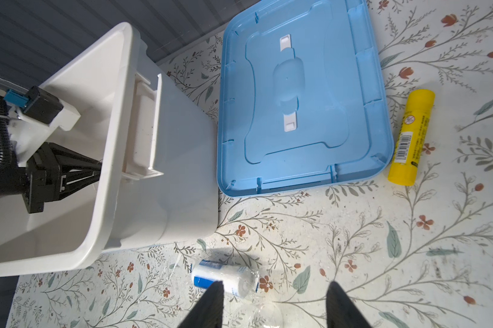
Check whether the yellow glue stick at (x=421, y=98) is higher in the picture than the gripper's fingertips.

yes

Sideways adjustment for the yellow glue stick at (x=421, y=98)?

15.9 centimeters to the right

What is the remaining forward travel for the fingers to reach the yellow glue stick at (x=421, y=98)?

16.4 centimeters

